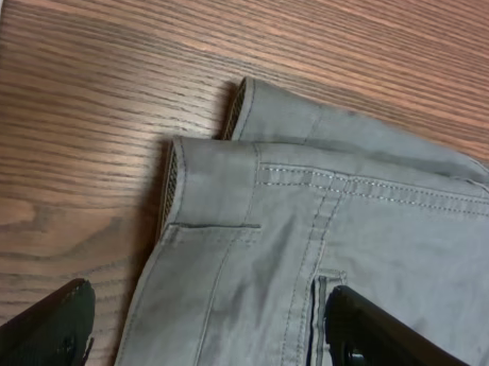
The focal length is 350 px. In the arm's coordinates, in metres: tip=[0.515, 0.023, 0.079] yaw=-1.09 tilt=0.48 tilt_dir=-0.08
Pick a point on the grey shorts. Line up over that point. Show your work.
Grey shorts: at (319, 203)
Spot straight below the gripper: (170, 237)
Error right in the picture ≈ 0.081 m
Error up in the picture ≈ 0.014 m
Picture right, in the arm's axes = (cos(yaw), sin(yaw)) = (cos(-1.09), sin(-1.09)) = (0.462, -0.887)
Picture up, in the arm's axes = (-sin(yaw), cos(yaw)) = (0.887, 0.462)
Move = error right × picture right + error up × picture up = 0.081 × (0.462, -0.887) + 0.014 × (0.887, 0.462) = (0.050, -0.065) m
New position = tip + move = (0.515, 0.023) + (0.050, -0.065) = (0.565, -0.042) m
Distance to move = √(0.050² + (-0.065)²) = 0.082 m
Already lined up (within 0.02 m)? 0.082 ≥ 0.02, so no
